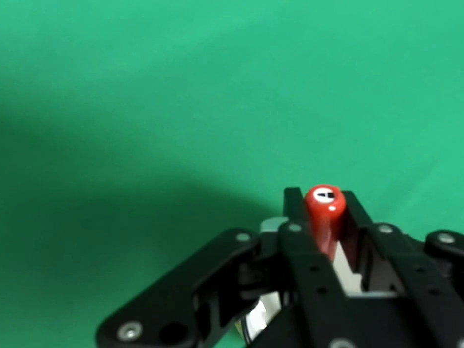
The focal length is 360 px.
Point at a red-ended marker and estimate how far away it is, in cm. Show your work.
Pixel: (325, 201)
Edges: (321, 185), (335, 247)
Span in the image = √((335 - 321)² + (247 - 185)²) = 64 px
True span ≈ 2.8 cm
Depth = focal length · true span / span in the image = 360 · 2.8 / 64 = 15.7 cm
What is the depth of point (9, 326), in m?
0.224
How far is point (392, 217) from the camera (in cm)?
30.4
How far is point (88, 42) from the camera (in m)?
0.277
